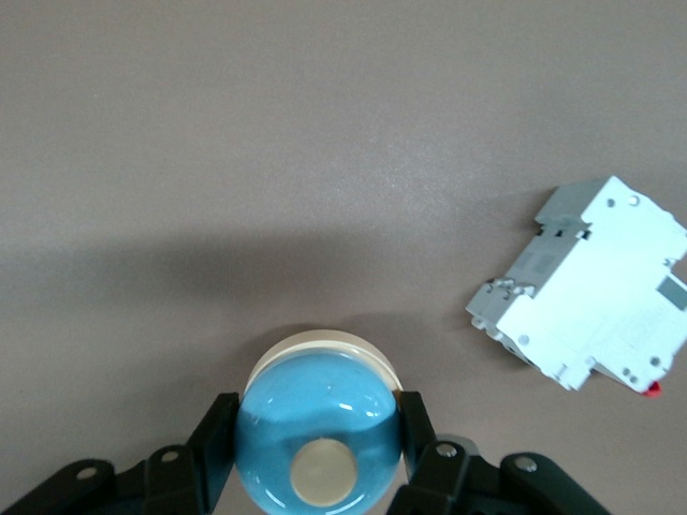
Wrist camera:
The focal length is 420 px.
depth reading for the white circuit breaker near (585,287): 15.7cm
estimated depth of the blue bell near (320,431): 12.6cm
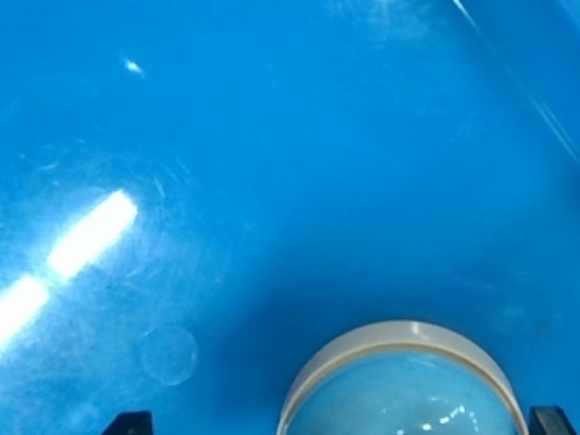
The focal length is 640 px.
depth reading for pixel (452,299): 16.3cm
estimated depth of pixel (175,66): 16.2cm
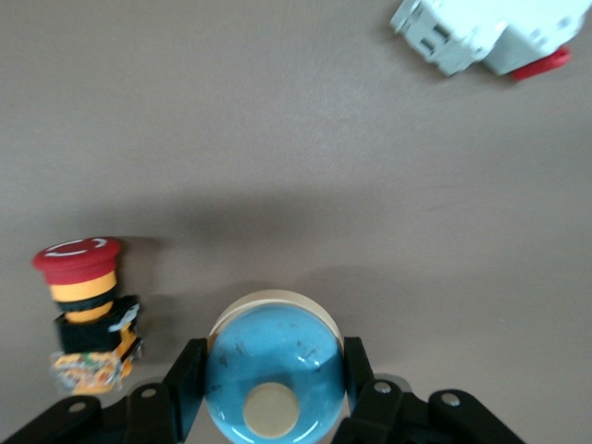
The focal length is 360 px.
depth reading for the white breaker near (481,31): 15.0cm
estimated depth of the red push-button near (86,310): 17.6cm
